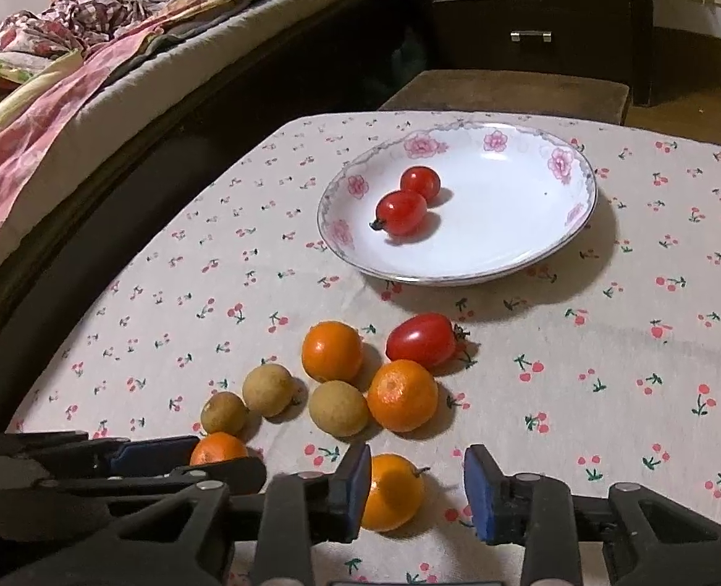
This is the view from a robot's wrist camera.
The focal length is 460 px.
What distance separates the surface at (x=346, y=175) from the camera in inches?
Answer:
14
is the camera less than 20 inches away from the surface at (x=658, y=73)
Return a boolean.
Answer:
False
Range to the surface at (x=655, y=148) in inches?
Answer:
12
